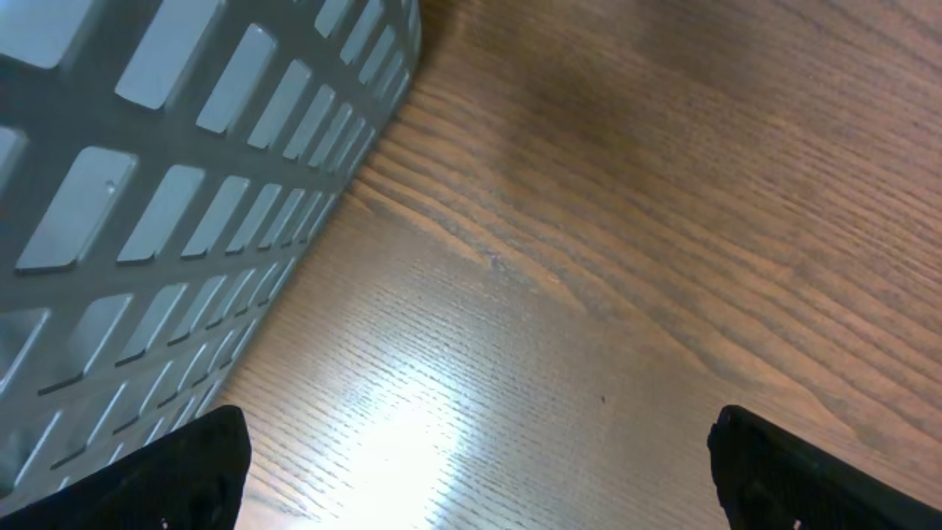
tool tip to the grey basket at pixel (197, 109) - 3.6 inches
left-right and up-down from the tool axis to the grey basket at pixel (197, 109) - 2.4 inches left, 2.3 inches up
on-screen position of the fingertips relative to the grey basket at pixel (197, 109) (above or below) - below
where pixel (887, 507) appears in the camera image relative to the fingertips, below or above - below
